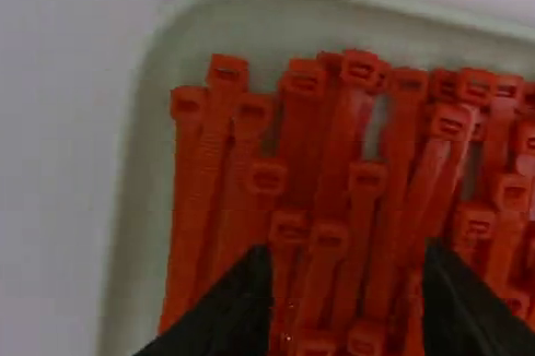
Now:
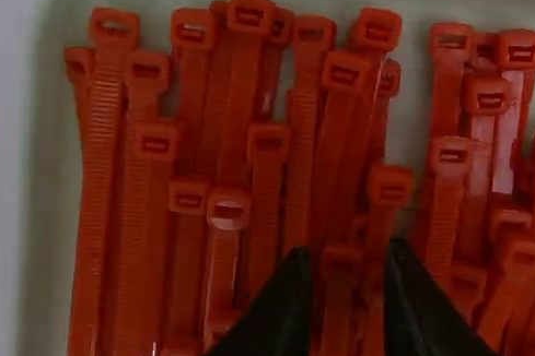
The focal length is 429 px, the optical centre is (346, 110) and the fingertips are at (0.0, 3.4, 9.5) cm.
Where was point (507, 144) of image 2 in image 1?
out of view
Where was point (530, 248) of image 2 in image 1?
out of view
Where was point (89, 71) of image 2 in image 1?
[202, 111]
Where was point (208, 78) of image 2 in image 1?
[308, 120]
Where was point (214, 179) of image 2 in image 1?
[312, 212]
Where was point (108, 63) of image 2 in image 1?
[220, 104]
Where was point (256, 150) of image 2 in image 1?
[357, 187]
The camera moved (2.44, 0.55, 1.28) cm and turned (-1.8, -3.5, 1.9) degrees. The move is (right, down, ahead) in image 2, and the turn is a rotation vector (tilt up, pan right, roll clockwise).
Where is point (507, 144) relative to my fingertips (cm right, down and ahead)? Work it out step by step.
Match in image 1: out of view, so can't triangulate
Depth by eye ≈ 10.2 cm
Right of the camera = (x − centre x) × depth / focal length = (507 − 346) × 10.2 / 429 = 3.8 cm
Down from the camera = (y − centre y) × depth / focal length = (144 − 110) × 10.2 / 429 = 0.8 cm
Offset = (right, down, depth) − fingertips = (3.8, 0.8, 10.2) − (0.0, 3.4, 9.5) = (3.8, -2.6, 0.7) cm
Between the fingers? no
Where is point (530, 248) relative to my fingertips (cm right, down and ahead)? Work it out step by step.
Match in image 1: out of view, so can't triangulate
Depth by eye ≈ 9.8 cm
Right of the camera = (x − centre x) × depth / focal length = (530 − 346) × 9.8 / 429 = 4.2 cm
Down from the camera = (y − centre y) × depth / focal length = (248 − 110) × 9.8 / 429 = 3.2 cm
Offset = (right, down, depth) − fingertips = (4.2, 3.2, 9.8) − (0.0, 3.4, 9.5) = (4.2, -0.2, 0.3) cm
Between the fingers? maybe
